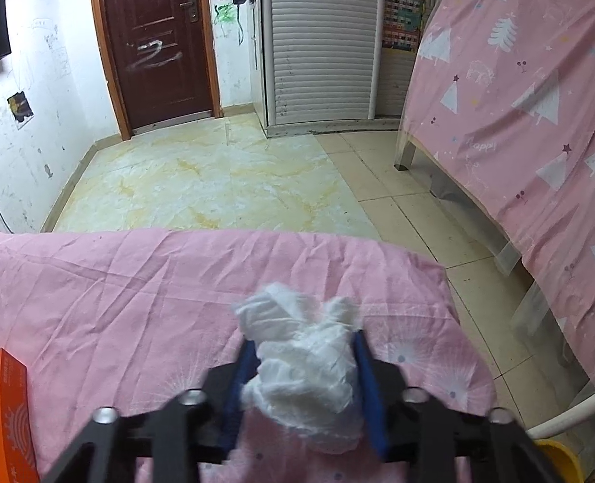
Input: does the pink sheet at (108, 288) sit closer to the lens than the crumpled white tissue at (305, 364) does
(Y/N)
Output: N
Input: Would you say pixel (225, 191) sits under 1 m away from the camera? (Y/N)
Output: N
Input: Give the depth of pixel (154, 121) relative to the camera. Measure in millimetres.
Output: 2156
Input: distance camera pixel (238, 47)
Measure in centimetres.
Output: 190.6
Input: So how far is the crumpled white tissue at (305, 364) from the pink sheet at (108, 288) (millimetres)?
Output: 125
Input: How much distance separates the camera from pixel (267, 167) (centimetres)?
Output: 165.1
